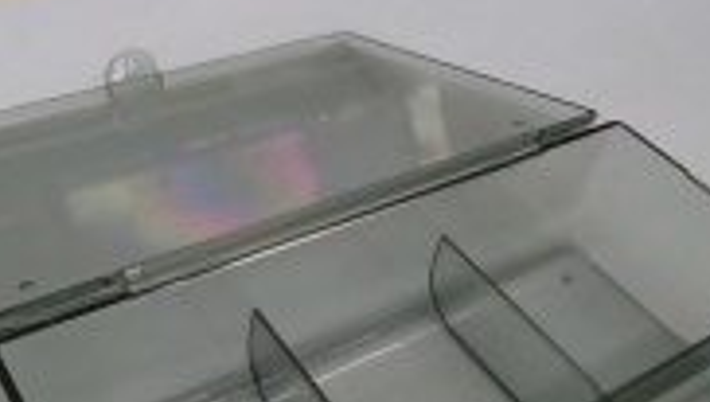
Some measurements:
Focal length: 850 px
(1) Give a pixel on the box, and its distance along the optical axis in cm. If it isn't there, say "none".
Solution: (520, 396), 21.8 cm
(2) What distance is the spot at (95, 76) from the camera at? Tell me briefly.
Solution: Roughly 29.9 cm.
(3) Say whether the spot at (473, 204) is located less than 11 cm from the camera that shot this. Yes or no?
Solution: no
